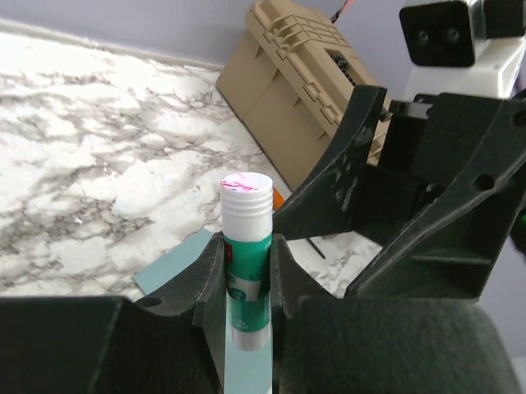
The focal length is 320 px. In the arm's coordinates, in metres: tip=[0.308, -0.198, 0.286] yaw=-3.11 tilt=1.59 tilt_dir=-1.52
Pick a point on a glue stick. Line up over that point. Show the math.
Glue stick: at (245, 190)
Spot straight below the gripper: (100, 368)
Error right in the image: about -0.023 m (measured parallel to the ground, though from here the point appears right of the landing spot)
Error up in the image: about -0.006 m (measured parallel to the ground, though from here the point appears above the landing spot)
Image right, in the arm's axes = (cos(yaw), sin(yaw)) = (cos(-3.11), sin(-3.11)) = (-1.000, -0.032)
Image up, in the arm's axes = (-sin(yaw), cos(yaw)) = (0.032, -1.000)
Move = error right * image right + error up * image up = -0.023 * (-1.000, -0.032) + (-0.006) * (0.032, -1.000) = (0.023, 0.007) m
Target = tip + move = (0.308, -0.198) + (0.023, 0.007) = (0.331, -0.191) m
Distance to move = sqrt(0.023^2 + 0.007^2) = 0.024 m
Lined up before moving (within 0.02 m)? 0.024 >= 0.02, so no
